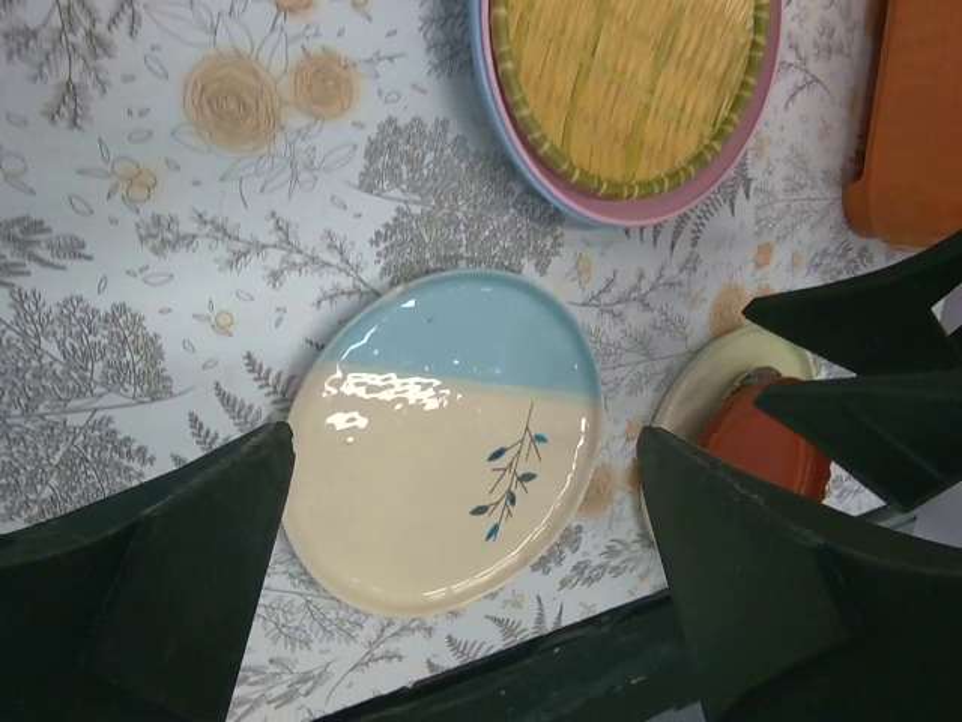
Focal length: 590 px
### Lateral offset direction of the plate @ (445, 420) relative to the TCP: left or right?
Left.

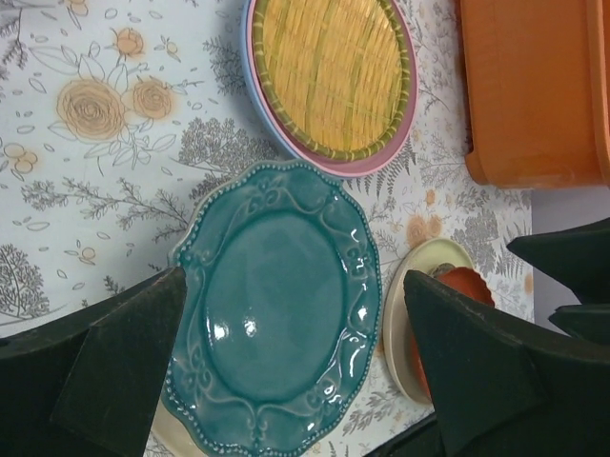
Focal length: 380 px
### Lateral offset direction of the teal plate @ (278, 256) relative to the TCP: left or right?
Left.

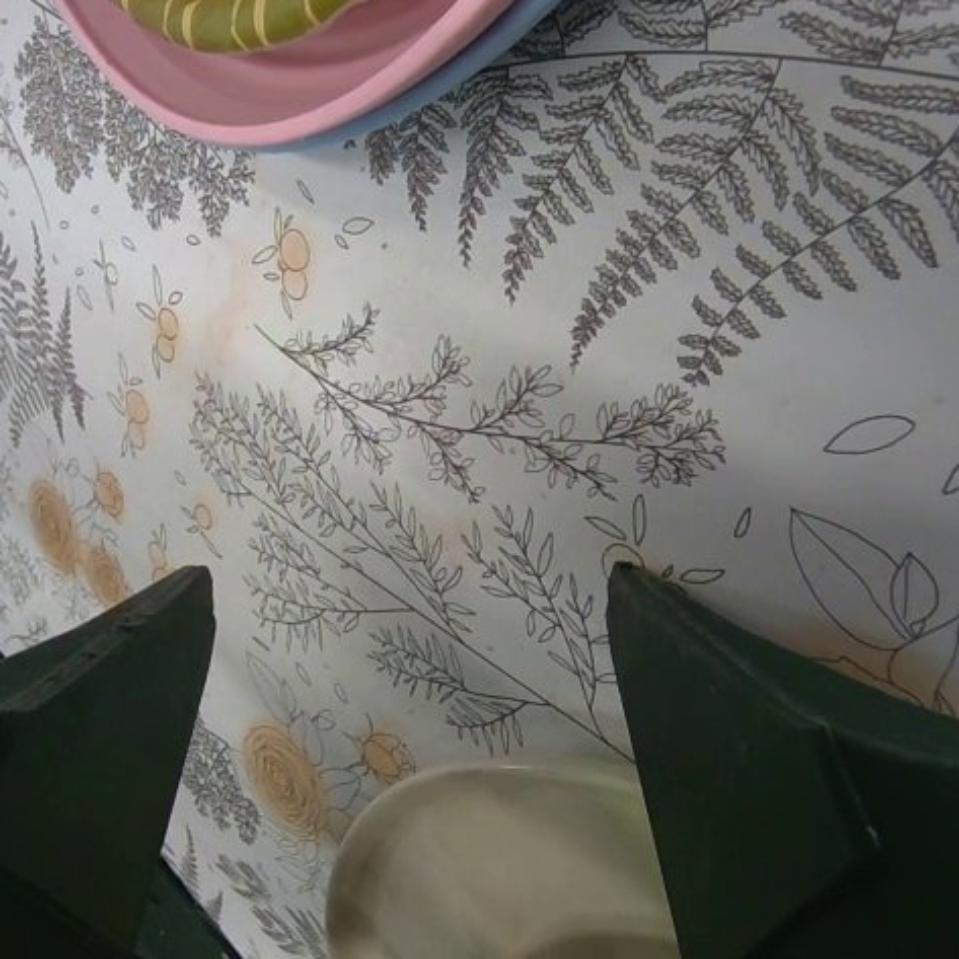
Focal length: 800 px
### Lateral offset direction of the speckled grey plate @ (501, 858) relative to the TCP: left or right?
Right.

